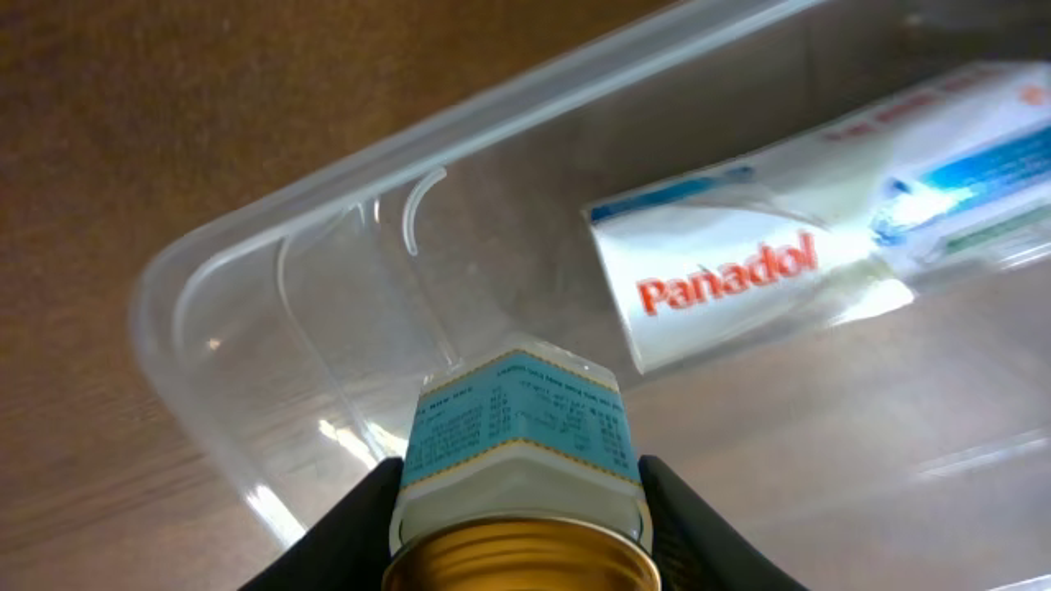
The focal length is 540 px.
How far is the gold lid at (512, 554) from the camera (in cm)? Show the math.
Actual size ≈ 3.5 cm
Endpoints: (398, 554), (646, 554)
Size in pixels = 646 - 398 = 248 px
Distance = focal length · actual size / size in pixels = 540 · 3.5 / 248 = 7.6 cm
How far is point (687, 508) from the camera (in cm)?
7.4
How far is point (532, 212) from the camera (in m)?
0.179
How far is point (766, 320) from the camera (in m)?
0.155
